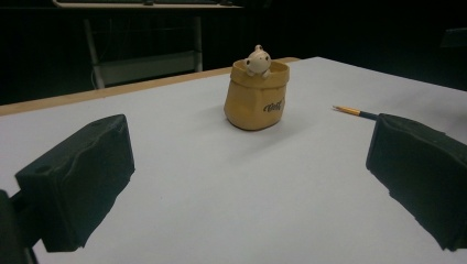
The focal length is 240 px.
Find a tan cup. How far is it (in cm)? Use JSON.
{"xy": [254, 101], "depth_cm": 29.8}
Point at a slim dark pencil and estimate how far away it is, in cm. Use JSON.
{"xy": [353, 111], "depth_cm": 37.9}
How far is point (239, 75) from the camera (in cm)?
29.4
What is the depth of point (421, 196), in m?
0.073
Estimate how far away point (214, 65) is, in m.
2.564
